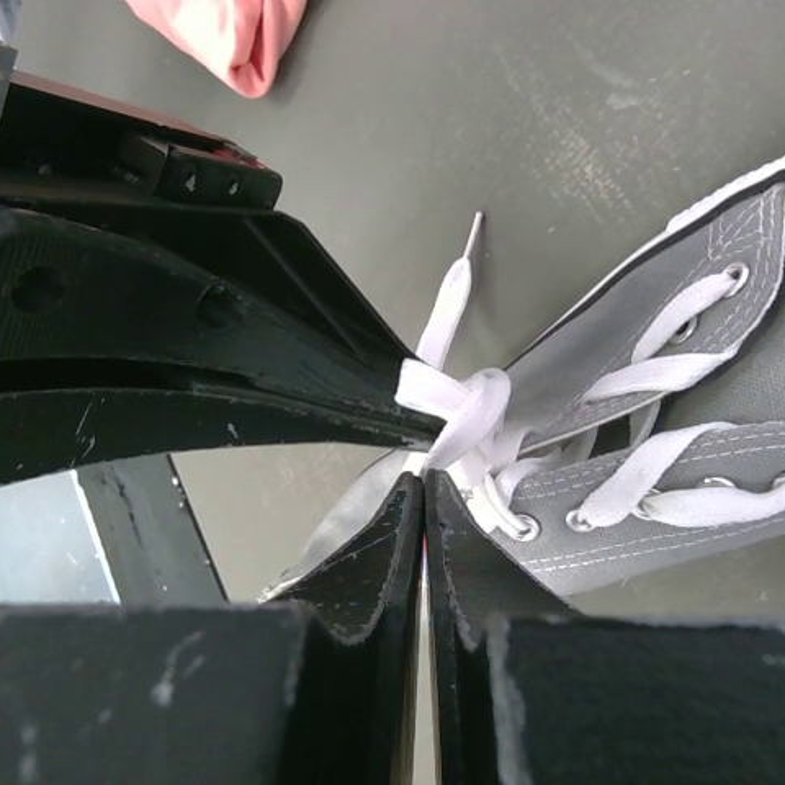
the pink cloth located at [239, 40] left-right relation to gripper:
Left.
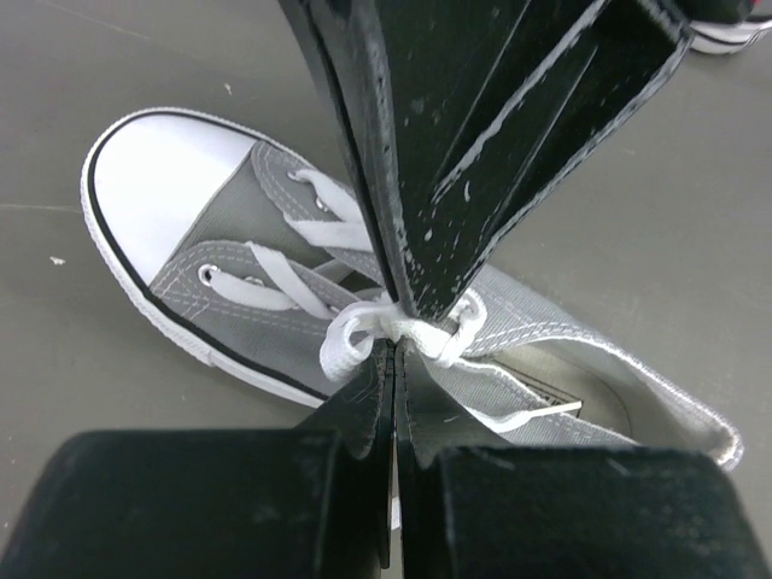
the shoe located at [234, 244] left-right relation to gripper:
Left.
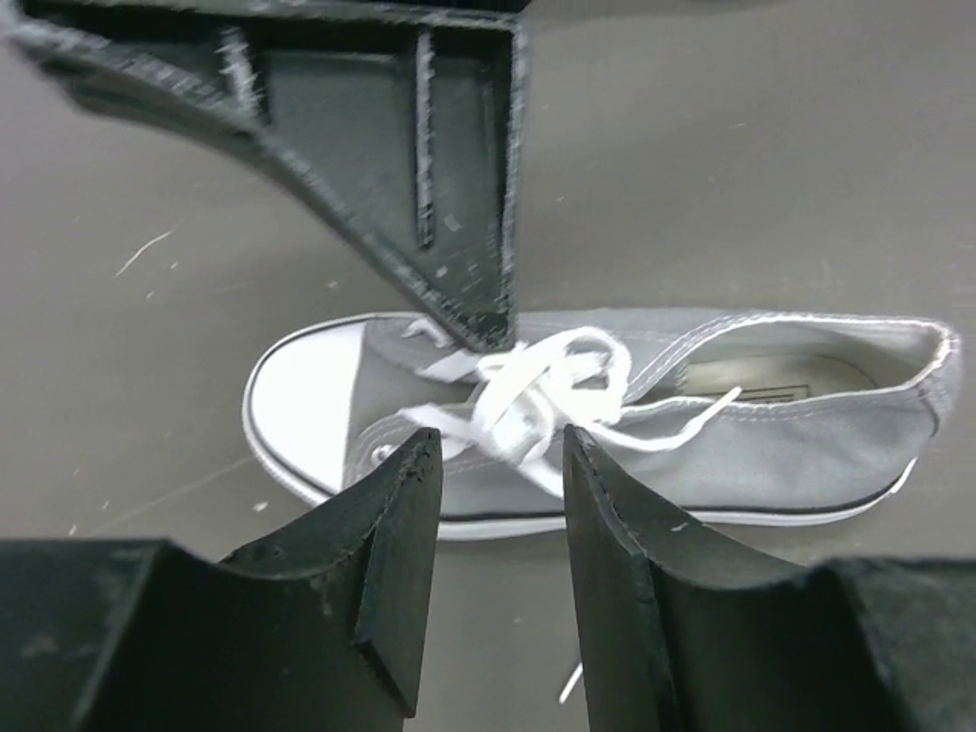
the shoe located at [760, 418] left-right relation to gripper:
Right.
